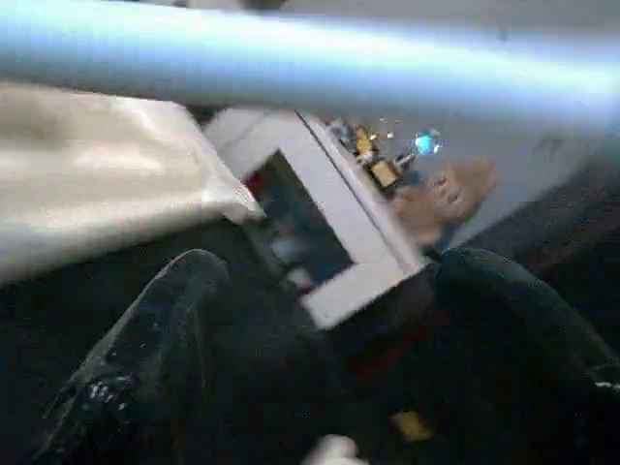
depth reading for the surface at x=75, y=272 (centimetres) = 28.6
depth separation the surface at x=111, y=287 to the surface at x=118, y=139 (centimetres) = 9.1
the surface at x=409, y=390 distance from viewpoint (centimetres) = 61.4
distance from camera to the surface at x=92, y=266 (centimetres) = 30.2
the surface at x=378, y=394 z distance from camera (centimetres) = 62.8
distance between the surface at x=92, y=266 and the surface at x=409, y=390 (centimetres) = 51.0
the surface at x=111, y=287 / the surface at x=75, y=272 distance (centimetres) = 3.0
